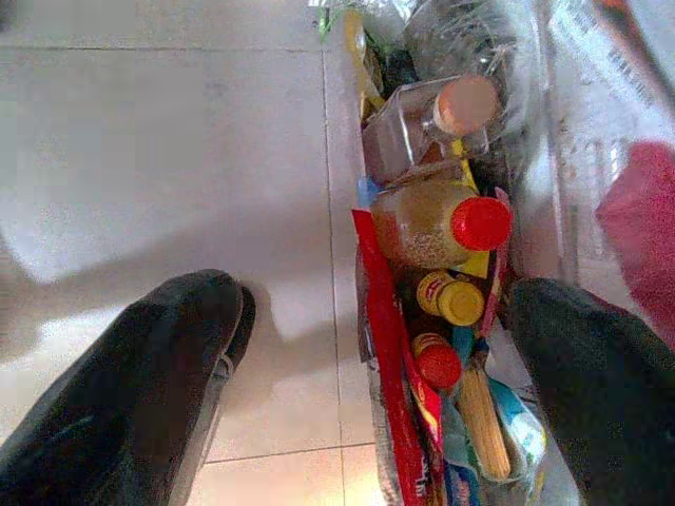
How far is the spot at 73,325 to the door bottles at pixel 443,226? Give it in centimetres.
About 57.0 centimetres apart.
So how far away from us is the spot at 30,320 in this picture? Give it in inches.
Maybe 24.3 inches.
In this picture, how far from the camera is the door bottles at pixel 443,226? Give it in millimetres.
326 millimetres or so.
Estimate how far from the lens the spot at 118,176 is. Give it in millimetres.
That's 623 millimetres.
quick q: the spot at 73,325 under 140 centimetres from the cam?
Yes
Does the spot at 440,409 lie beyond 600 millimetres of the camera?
No
